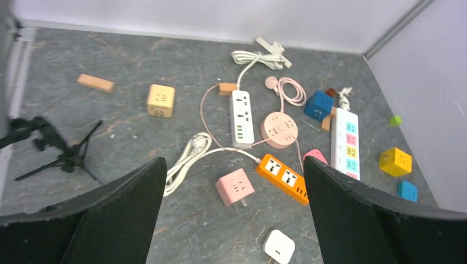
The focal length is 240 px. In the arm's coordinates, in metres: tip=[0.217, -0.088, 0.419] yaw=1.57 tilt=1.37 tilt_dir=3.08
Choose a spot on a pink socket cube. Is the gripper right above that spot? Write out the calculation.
Pink socket cube: pixel (234, 186)
Where the gripper would land: (181, 228)
Offset right in the picture ≈ 0.099 m
Offset up in the picture ≈ 0.080 m
Picture right, in the arm's axes = (cos(yaw), sin(yaw)) = (cos(1.57), sin(1.57)) = (0.001, 1.000)
Picture up, in the arm's axes = (-sin(yaw), cos(yaw)) = (-1.000, 0.001)
Move = offset right · picture right + offset up · picture up = 0.099 · (0.001, 1.000) + 0.080 · (-1.000, 0.001) = (-0.080, 0.099) m
New position = tip + move = (0.217, -0.088) + (-0.080, 0.099) = (0.137, 0.011) m
Length of the move = √((-0.080)² + 0.099²) = 0.127 m
Lined up (within 0.02 m)? 0.127 ≥ 0.02, so no
